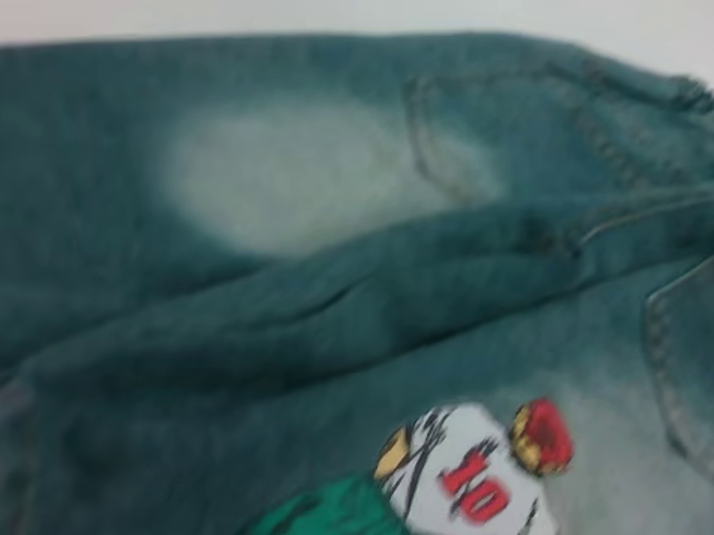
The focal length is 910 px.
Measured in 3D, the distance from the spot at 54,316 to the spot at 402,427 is 109 mm.
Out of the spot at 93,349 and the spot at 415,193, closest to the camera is the spot at 93,349.
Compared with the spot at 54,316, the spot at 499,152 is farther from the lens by 174 mm.
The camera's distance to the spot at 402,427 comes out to 285 mm.
